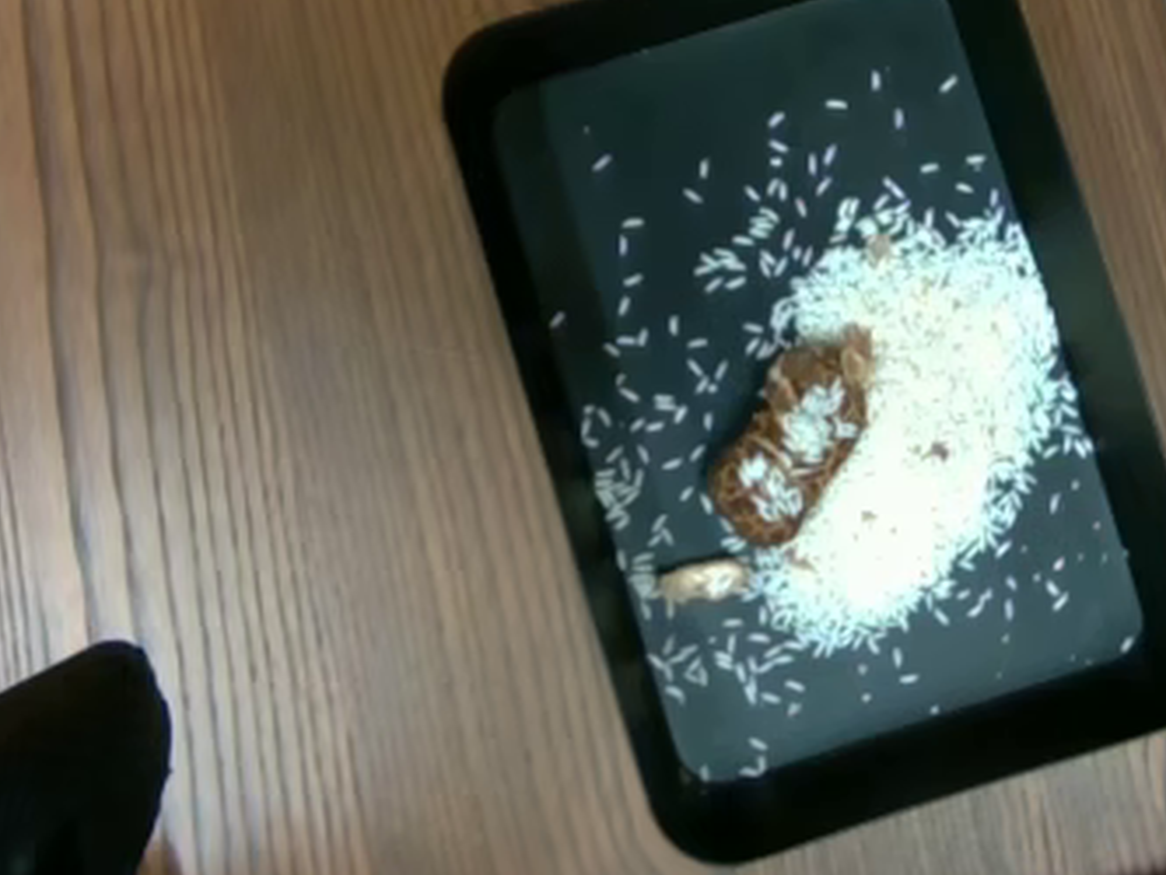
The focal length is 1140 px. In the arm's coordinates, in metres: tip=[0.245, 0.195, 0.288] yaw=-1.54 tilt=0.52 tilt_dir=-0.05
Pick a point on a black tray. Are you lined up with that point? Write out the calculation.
Black tray: pixel (632, 82)
Spot straight below the gripper: (670, 464)
Offset right in the image ≈ -0.014 m
Offset up in the image ≈ 0.131 m
Image right, in the arm's axes = (cos(yaw), sin(yaw)) = (cos(-1.54), sin(-1.54)) = (0.031, -1.000)
Image up, in the arm's axes = (-sin(yaw), cos(yaw)) = (1.000, 0.031)
Move = offset right · image right + offset up · image up = -0.014 · (0.031, -1.000) + 0.131 · (1.000, 0.031) = (0.131, 0.018) m
Goal = tip + move = (0.245, 0.195) + (0.131, 0.018) = (0.376, 0.213) m
Length of the move = √(0.131² + 0.018²) = 0.132 m
Lined up (within 0.02 m)? 0.132 ≥ 0.02, so no
